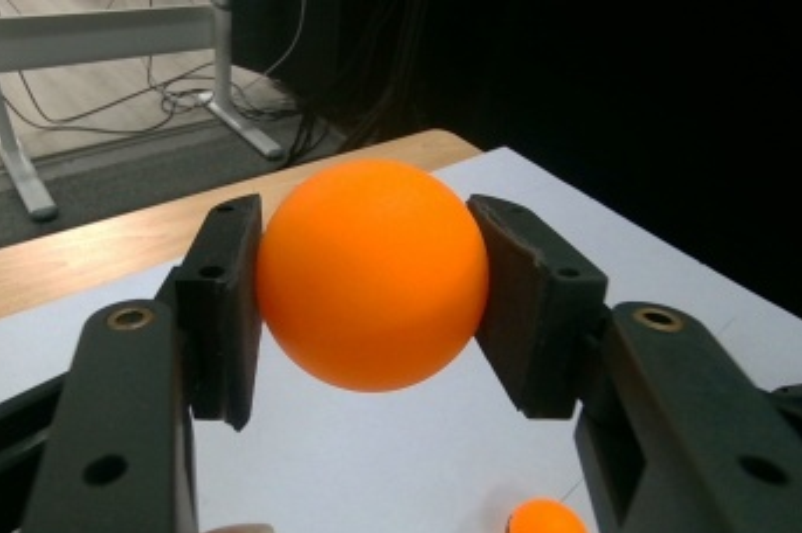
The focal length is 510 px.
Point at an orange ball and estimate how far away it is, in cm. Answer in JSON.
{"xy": [370, 262], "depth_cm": 9.1}
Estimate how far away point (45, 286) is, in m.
0.394
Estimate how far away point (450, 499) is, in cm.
28.8
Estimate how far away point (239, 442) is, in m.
0.296
